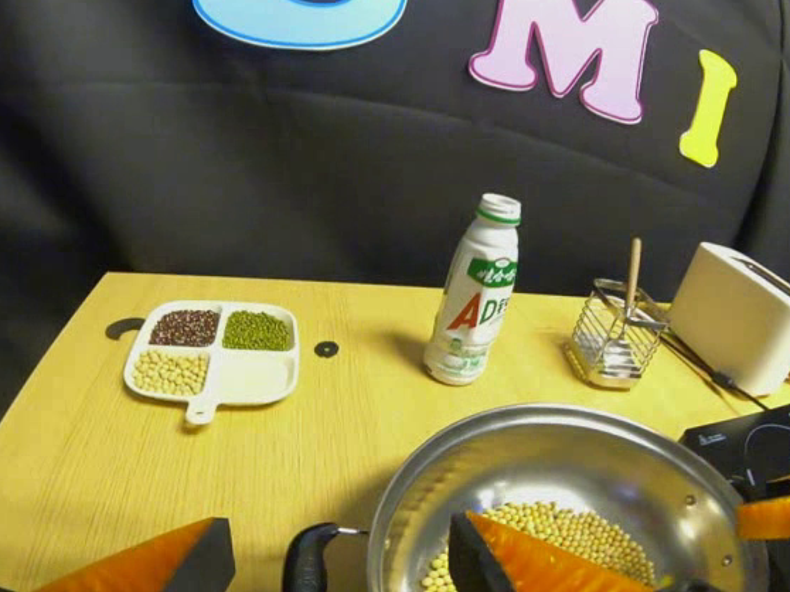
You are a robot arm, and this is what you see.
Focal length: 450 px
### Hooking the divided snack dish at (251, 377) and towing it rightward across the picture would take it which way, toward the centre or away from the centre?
Toward the centre.

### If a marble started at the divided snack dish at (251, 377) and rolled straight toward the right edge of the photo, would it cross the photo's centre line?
Yes.

